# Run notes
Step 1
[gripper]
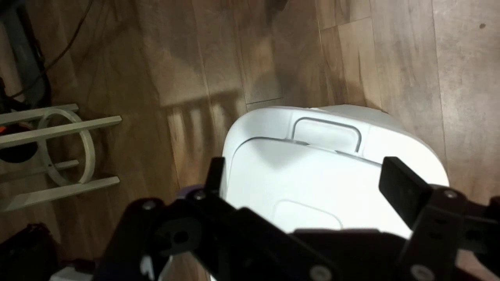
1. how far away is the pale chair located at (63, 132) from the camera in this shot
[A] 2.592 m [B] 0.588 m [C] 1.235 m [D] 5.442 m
[C]
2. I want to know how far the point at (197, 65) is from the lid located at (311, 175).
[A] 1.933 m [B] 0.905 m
[B]
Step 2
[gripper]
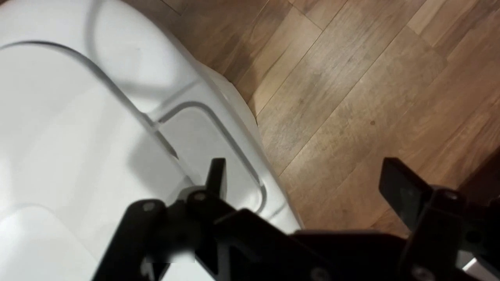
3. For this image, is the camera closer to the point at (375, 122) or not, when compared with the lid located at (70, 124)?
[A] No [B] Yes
[A]
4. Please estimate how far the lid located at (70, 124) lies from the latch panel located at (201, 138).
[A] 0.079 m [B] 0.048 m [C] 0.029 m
[A]
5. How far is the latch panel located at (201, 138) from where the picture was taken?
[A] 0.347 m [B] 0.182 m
[B]
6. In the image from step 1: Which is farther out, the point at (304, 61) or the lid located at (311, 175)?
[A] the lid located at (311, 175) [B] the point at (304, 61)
[B]
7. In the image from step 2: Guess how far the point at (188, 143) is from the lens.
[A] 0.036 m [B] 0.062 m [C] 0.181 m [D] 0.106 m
[C]
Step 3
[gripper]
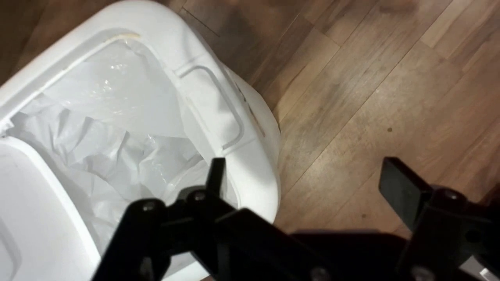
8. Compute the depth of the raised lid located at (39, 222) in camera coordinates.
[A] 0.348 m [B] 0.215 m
[A]
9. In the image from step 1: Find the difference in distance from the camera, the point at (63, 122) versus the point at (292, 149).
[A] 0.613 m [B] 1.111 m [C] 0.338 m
[B]
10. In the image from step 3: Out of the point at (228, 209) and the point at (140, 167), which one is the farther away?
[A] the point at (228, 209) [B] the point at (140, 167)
[B]
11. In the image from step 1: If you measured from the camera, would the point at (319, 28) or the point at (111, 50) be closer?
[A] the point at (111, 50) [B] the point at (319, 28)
[B]
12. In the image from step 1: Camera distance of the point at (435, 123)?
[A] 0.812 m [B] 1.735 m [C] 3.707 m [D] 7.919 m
[A]
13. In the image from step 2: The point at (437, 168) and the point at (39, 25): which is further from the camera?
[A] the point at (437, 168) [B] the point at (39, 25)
[A]
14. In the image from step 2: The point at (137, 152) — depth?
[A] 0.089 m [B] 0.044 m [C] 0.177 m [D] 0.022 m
[C]
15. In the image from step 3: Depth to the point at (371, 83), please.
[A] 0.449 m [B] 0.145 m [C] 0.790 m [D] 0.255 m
[C]
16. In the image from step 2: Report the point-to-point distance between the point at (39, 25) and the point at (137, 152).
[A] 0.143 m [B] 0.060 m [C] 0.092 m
[C]
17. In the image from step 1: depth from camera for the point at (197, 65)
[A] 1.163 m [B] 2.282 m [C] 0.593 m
[A]
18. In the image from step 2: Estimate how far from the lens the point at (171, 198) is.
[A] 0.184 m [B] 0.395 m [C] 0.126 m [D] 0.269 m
[A]
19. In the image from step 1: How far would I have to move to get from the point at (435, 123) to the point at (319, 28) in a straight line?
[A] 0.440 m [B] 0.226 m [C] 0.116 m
[A]
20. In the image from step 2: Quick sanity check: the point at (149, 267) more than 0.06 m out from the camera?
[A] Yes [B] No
[A]
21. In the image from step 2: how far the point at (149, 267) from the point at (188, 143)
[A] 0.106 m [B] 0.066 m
[A]
